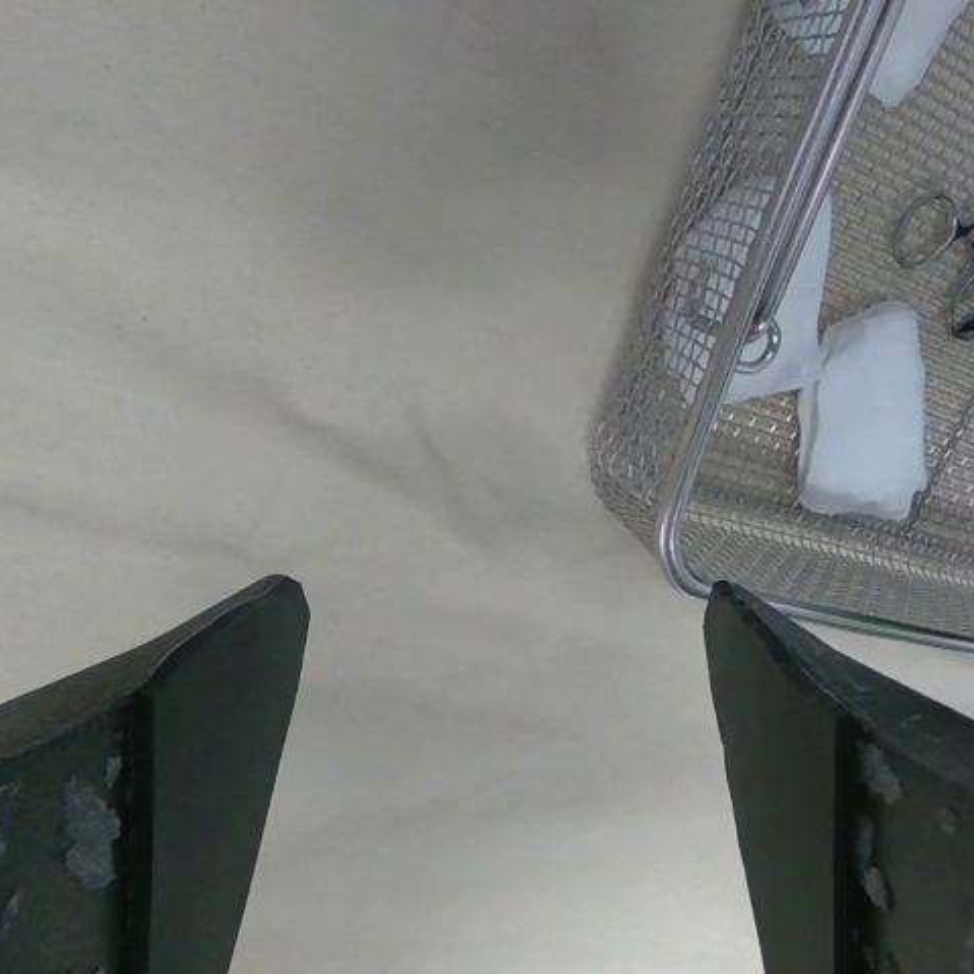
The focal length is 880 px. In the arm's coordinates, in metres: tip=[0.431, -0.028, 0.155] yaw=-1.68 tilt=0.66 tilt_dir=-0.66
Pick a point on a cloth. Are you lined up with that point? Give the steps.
Cloth: at (165, 279)
Going straight down, the gripper lands at: (353, 409)
Error right in the picture ≈ -0.049 m
Error up in the picture ≈ 0.040 m
Picture right, in the arm's axes = (cos(yaw), sin(yaw)) = (cos(-1.68), sin(-1.68)) = (-0.109, -0.994)
Picture up, in the arm's axes = (-sin(yaw), cos(yaw)) = (0.994, -0.109)
Move = error right × picture right + error up × picture up = -0.049 × (-0.109, -0.994) + 0.040 × (0.994, -0.109) = (0.045, 0.044) m
Goal = tip + move = (0.431, -0.028) + (0.045, 0.044) = (0.476, 0.016) m
Length of the move = √(0.045² + 0.044²) = 0.063 m
Lined up (within 0.02 m)? 0.063 ≥ 0.02, so no
